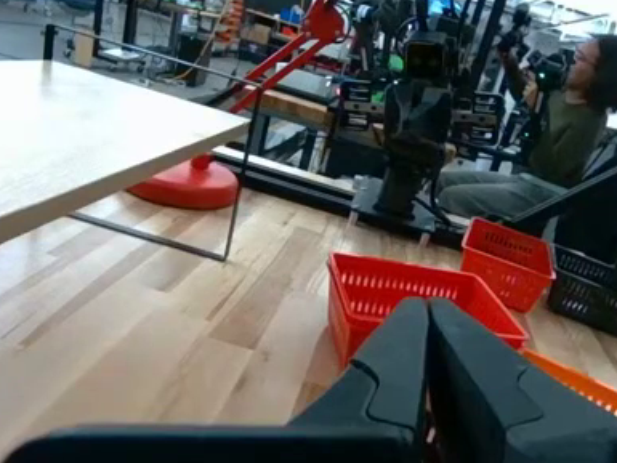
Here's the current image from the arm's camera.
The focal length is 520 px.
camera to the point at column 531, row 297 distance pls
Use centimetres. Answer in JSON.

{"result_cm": 58.0}

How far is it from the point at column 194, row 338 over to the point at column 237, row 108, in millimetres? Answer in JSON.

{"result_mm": 380}

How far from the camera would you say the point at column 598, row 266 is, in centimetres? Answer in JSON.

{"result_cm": 70.0}

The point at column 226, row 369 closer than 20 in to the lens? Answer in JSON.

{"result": true}

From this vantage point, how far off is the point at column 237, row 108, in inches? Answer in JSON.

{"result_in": 27.8}

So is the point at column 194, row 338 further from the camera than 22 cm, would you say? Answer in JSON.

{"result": true}

